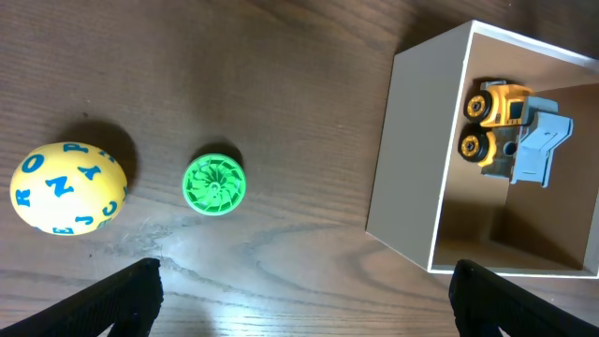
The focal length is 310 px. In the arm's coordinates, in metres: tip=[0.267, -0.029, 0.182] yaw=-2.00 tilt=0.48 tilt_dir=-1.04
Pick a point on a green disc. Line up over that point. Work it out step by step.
Green disc: pixel (214, 183)
Going straight down, the gripper lands at: (242, 195)
Offset right in the picture ≈ -0.023 m
Offset up in the picture ≈ 0.009 m
Picture right, in the arm's axes = (cos(yaw), sin(yaw)) = (cos(-2.00), sin(-2.00)) = (-0.416, -0.909)
Picture up, in the arm's axes = (-sin(yaw), cos(yaw)) = (0.909, -0.416)
Move = offset right * picture right + offset up * picture up = -0.023 * (-0.416, -0.909) + 0.009 * (0.909, -0.416) = (0.018, 0.017) m
New position = tip + move = (0.267, -0.029) + (0.018, 0.017) = (0.285, -0.012) m
Length of the move = sqrt(0.018^2 + 0.017^2) = 0.025 m
Lined up before the move (within 0.02 m)? 0.025 >= 0.02, so no
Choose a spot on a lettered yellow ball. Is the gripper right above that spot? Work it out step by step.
Lettered yellow ball: pixel (68, 187)
Going straight down, the gripper lands at: (242, 195)
Offset right in the picture ≈ -0.112 m
Offset up in the picture ≈ 0.014 m
Picture right, in the arm's axes = (cos(yaw), sin(yaw)) = (cos(-2.00), sin(-2.00)) = (-0.416, -0.909)
Picture up, in the arm's axes = (-sin(yaw), cos(yaw)) = (0.909, -0.416)
Move = offset right * picture right + offset up * picture up = -0.112 * (-0.416, -0.909) + 0.014 * (0.909, -0.416) = (0.059, 0.096) m
New position = tip + move = (0.267, -0.029) + (0.059, 0.096) = (0.326, 0.067) m
Length of the move = sqrt(0.059^2 + 0.096^2) = 0.113 m
Lined up (within 0.02 m)? 0.113 >= 0.02, so no
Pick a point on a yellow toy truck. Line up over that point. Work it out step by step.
Yellow toy truck: pixel (511, 131)
Going straight down, the gripper lands at: (242, 195)
Offset right in the picture ≈ 0.256 m
Offset up in the picture ≈ 0.059 m
Picture right, in the arm's axes = (cos(yaw), sin(yaw)) = (cos(-2.00), sin(-2.00)) = (-0.416, -0.909)
Picture up, in the arm's axes = (-sin(yaw), cos(yaw)) = (0.909, -0.416)
Move = offset right * picture right + offset up * picture up = 0.256 * (-0.416, -0.909) + 0.059 * (0.909, -0.416) = (-0.053, -0.257) m
New position = tip + move = (0.267, -0.029) + (-0.053, -0.257) = (0.214, -0.286) m
Length of the move = sqrt((-0.053)^2 + (-0.257)^2) = 0.262 m
Lined up before the move (within 0.02 m)? 0.262 >= 0.02, so no
